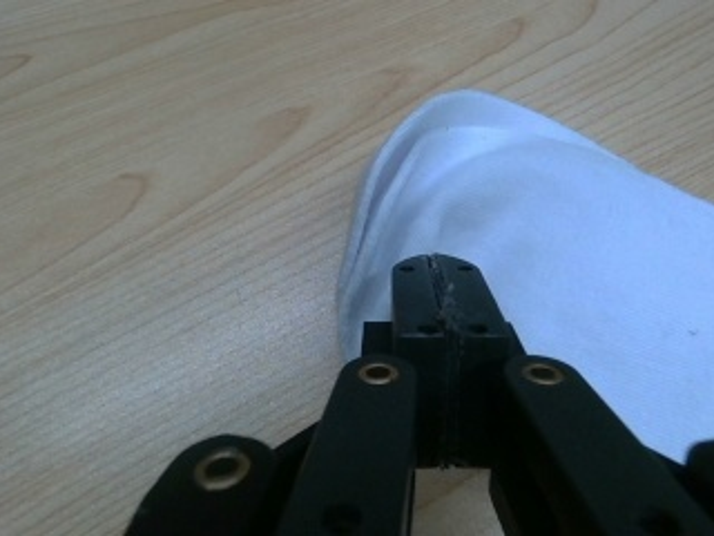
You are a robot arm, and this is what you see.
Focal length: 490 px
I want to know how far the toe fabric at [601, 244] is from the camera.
4.3 inches

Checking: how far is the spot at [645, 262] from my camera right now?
4.4 inches

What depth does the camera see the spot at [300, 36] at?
6.4 inches

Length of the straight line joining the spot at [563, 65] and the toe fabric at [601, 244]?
3.1 inches

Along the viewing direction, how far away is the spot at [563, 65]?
6.1 inches

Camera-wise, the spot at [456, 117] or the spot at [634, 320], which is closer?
the spot at [634, 320]

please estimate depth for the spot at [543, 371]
2.7 inches

